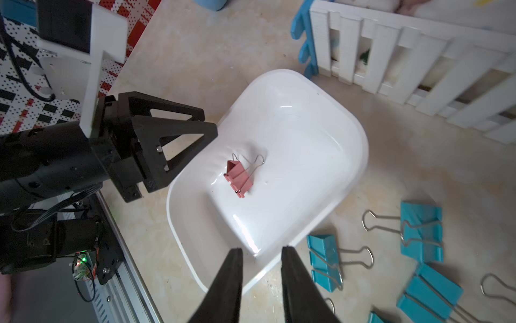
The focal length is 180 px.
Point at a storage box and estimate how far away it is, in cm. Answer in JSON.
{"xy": [301, 117], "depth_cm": 25.9}
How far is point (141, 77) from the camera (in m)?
0.443
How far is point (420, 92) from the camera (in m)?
0.188
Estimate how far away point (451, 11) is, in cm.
16.2
